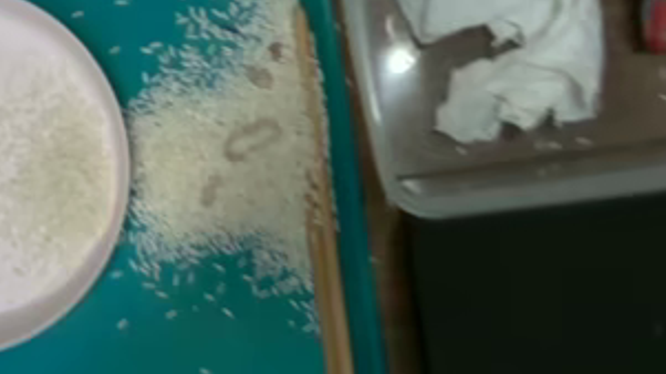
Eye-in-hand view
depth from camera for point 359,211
About 14.4in
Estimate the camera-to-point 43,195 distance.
About 14.1in
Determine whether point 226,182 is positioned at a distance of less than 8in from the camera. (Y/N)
N
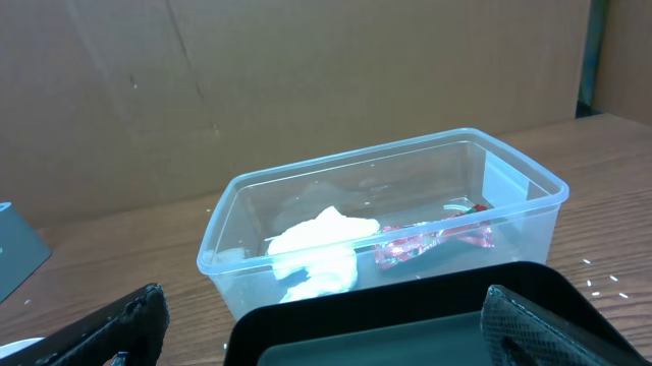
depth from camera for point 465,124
About 24.2in
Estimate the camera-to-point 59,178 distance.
About 24.4in
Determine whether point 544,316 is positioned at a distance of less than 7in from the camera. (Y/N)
Y
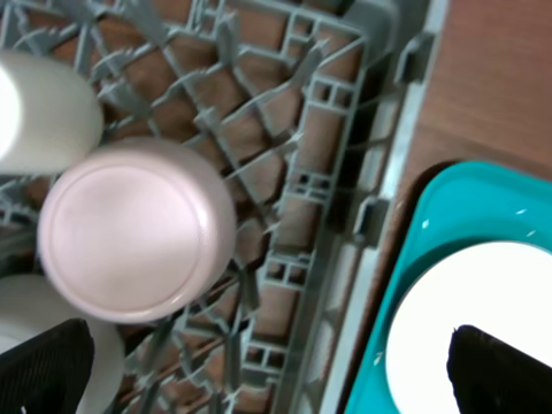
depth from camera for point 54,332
About 3.2in
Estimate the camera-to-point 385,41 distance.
About 10.1in
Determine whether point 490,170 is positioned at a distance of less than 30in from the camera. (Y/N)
Y
